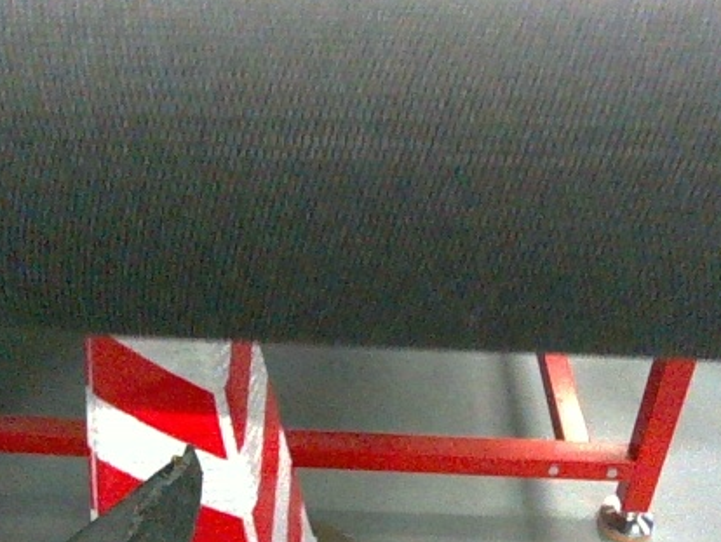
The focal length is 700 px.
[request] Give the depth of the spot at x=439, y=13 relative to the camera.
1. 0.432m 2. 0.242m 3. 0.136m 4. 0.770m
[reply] 3.
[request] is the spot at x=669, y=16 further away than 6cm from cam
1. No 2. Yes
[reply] 2.
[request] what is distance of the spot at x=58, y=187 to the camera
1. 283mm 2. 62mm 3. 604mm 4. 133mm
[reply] 4.
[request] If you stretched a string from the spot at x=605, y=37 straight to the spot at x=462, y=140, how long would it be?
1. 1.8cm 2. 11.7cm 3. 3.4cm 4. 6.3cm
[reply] 3.
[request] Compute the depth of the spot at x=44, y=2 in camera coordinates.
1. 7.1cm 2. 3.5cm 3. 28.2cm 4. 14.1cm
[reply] 4.
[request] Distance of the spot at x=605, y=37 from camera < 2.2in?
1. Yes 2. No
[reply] 2.
